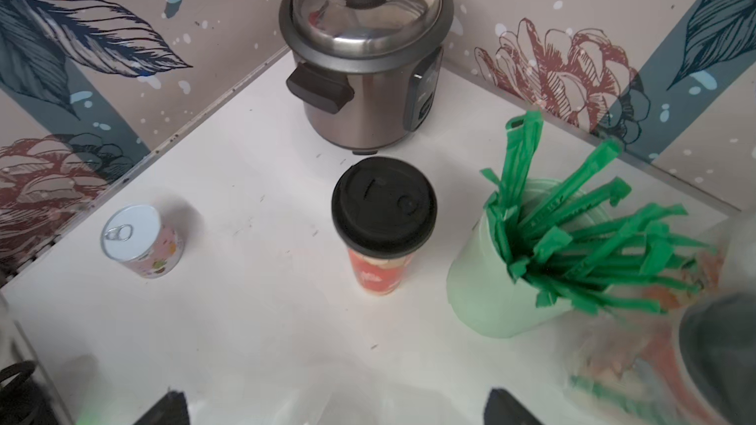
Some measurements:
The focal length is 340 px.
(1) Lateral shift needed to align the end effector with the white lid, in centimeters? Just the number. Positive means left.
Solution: 26.2
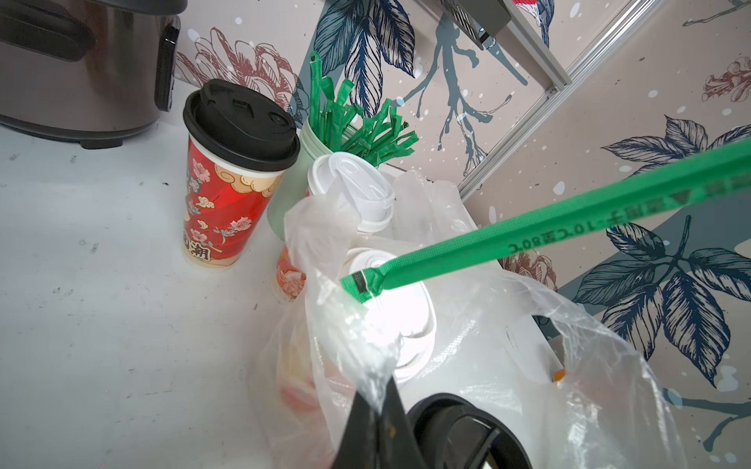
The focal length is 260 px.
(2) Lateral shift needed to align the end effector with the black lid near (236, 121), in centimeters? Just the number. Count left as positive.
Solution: 10.1
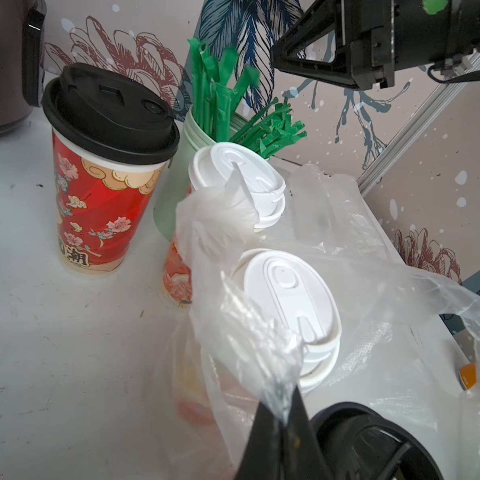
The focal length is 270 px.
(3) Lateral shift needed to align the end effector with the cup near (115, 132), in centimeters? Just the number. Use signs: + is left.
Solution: 10.7
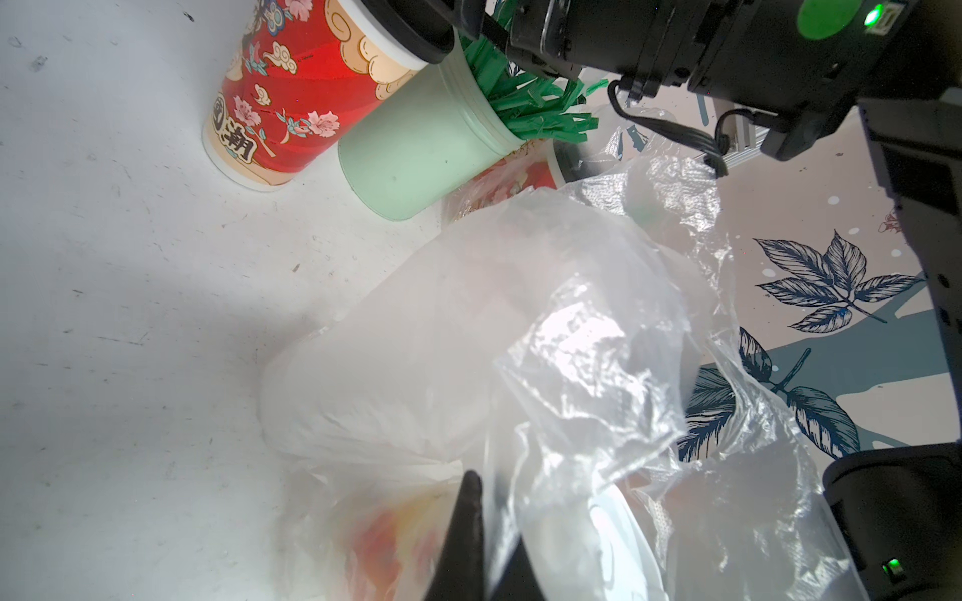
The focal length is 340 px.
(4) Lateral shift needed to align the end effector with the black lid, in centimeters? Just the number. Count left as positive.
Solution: 2.8
